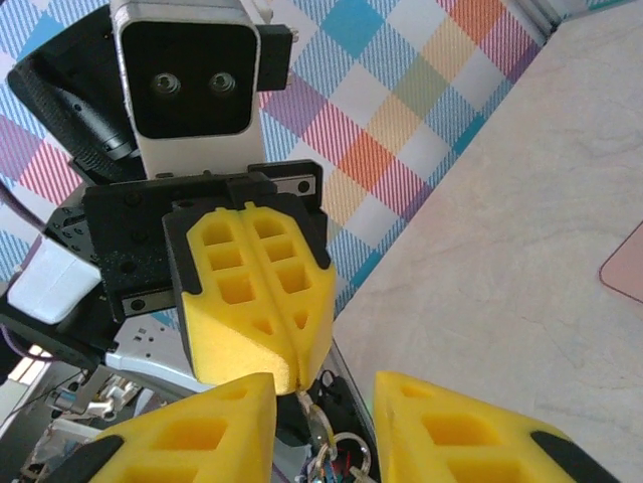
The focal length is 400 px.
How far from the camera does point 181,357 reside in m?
0.464

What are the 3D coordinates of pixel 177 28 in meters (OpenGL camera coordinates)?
(-0.041, 0.063, -0.115)

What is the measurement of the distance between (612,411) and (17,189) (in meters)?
0.872

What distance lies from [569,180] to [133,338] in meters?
0.562

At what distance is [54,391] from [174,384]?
1.783 ft

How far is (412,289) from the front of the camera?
0.631 metres

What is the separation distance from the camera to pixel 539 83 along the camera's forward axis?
66.3 cm

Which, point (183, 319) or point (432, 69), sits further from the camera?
point (432, 69)

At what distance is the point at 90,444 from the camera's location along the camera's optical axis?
0.063 m

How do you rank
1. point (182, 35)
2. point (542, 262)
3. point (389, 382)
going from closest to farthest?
point (389, 382) < point (182, 35) < point (542, 262)

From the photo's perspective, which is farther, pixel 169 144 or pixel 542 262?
pixel 542 262

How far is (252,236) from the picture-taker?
13.5 centimetres

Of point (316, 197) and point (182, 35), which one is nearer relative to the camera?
point (182, 35)

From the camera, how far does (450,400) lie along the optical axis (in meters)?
0.074

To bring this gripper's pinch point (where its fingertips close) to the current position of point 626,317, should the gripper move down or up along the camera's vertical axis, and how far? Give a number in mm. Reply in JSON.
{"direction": "down", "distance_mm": 31}

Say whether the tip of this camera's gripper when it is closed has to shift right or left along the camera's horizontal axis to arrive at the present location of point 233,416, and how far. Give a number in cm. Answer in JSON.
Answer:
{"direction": "left", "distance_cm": 1.6}

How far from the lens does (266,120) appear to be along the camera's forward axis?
72.3cm

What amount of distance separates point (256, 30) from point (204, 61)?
0.019 m

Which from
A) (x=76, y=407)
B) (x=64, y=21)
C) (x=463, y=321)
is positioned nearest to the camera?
(x=463, y=321)

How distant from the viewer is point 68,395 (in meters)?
0.869

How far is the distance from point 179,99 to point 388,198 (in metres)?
0.712

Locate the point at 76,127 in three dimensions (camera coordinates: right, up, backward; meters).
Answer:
(-0.124, 0.060, -0.202)

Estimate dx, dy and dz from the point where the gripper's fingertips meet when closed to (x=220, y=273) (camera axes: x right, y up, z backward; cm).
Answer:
(-3.1, 2.6, -2.9)

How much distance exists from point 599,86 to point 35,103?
64.9cm

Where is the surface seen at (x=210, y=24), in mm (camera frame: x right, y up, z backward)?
(-32, 65, -117)

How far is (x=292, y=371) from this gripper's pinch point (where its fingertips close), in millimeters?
18

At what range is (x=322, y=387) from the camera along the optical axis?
1.940 feet
